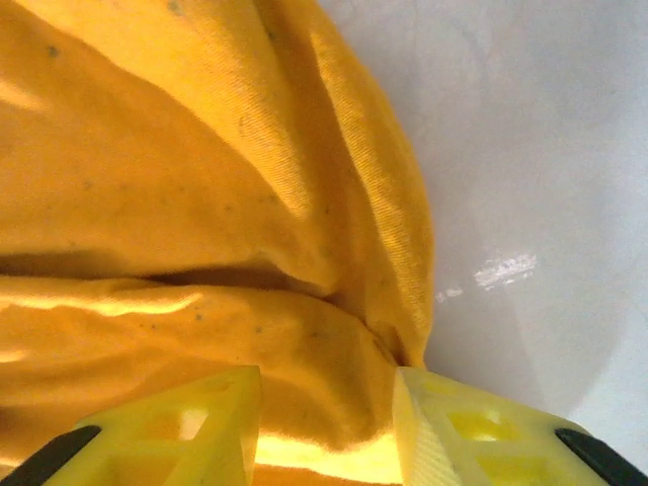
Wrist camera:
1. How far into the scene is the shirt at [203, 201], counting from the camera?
I'd say 5.2 in.
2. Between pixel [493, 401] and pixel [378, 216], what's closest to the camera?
Closer: pixel [493, 401]
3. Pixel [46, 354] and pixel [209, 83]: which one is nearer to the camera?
Pixel [209, 83] is nearer the lens.
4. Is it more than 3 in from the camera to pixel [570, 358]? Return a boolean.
True
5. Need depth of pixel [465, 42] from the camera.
4.4 in or so.
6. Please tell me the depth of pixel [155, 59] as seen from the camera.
Looks like 4.3 in.
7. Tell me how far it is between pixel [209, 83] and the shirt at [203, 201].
Around 1.6 in, point to point.
